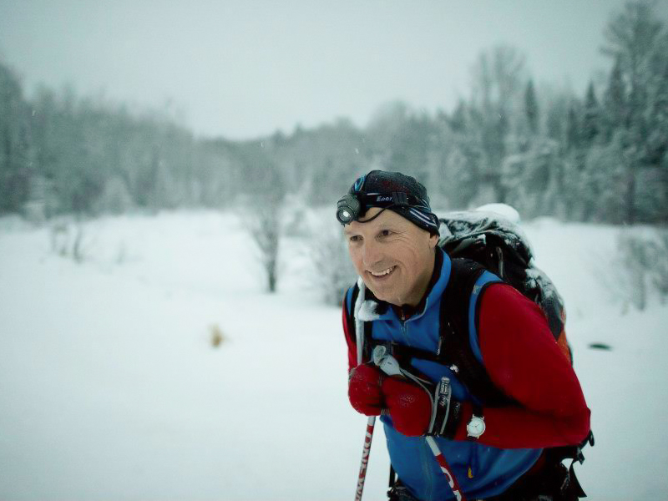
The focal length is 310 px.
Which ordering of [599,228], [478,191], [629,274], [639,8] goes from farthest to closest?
[478,191], [599,228], [639,8], [629,274]

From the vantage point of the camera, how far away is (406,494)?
1.51 meters

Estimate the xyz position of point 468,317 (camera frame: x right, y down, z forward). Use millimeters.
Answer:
(512, 255, 1172)

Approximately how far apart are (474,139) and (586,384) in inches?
1060

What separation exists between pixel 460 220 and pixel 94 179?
133ft

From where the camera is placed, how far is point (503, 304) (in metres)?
1.07

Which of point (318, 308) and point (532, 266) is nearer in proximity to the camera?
point (532, 266)

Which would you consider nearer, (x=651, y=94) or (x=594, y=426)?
(x=594, y=426)

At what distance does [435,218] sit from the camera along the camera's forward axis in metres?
1.39

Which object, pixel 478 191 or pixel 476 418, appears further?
pixel 478 191

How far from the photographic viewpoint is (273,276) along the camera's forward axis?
1510 cm

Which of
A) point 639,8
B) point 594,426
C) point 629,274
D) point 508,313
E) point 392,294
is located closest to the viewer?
point 508,313

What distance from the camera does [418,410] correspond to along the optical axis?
46.4 inches

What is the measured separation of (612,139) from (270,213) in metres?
22.0

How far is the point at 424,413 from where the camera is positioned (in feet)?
3.89

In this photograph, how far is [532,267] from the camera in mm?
1504

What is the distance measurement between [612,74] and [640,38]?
405 cm

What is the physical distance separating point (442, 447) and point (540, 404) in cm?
52

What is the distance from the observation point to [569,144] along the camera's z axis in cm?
2442

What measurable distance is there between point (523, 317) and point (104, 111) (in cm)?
4787

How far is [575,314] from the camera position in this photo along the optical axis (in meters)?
9.17

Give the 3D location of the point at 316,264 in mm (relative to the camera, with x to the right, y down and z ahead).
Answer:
(-731, 589, 13195)

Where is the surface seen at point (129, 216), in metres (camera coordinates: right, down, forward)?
(-21.32, -3.53, 32.25)
